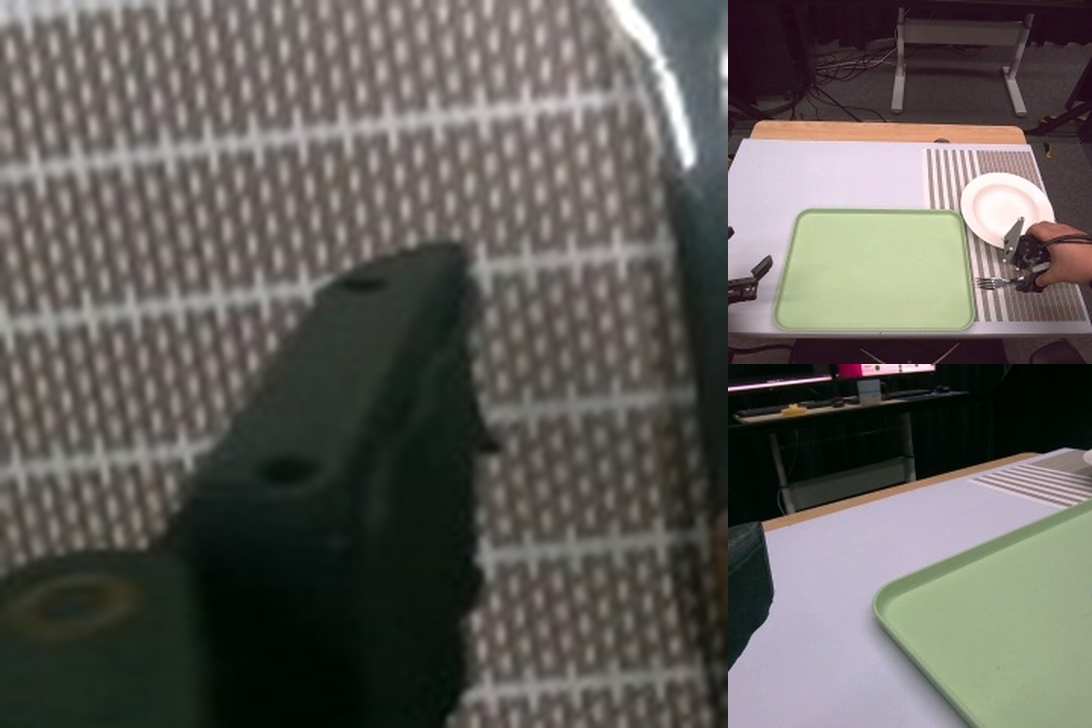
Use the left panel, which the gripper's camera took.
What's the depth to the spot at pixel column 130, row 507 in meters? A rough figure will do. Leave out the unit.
0.13

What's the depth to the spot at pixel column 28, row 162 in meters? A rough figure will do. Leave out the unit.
0.12

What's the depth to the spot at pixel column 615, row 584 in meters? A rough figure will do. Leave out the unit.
0.12

